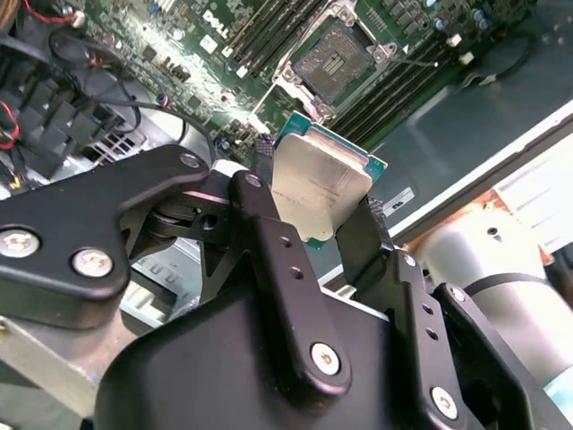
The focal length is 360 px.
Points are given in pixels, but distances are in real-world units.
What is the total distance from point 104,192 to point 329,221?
9.9 cm

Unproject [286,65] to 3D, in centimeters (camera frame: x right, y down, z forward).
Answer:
(0.2, -13.7, 33.0)

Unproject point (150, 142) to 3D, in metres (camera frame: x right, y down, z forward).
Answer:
(-0.150, -0.079, 0.395)

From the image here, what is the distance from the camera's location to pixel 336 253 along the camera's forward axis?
28.8cm

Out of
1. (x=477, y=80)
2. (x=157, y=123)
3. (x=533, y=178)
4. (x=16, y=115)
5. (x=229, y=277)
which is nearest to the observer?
(x=229, y=277)

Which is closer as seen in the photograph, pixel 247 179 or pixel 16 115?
pixel 247 179

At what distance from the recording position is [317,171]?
0.471 feet

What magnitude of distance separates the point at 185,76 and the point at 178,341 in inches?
13.04

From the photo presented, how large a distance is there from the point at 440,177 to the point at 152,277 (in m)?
0.29

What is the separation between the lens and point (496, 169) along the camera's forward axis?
22.3cm

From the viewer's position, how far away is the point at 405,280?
0.10m

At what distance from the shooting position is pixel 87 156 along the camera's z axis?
32.4 centimetres

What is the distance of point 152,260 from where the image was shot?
36.3cm

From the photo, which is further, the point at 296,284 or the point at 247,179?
the point at 247,179

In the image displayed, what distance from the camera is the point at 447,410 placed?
0.07 metres

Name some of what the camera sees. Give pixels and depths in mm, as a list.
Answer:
- socket (336,63): 330 mm
- cpu (315,188): 148 mm

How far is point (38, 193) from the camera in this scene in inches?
2.72

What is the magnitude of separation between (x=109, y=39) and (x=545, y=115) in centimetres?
35.6
